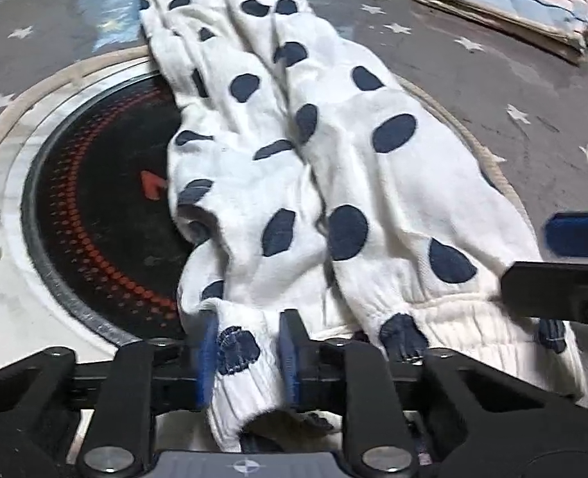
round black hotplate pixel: (104, 205)
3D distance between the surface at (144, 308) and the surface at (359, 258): 9 cm
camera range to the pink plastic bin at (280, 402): Not visible
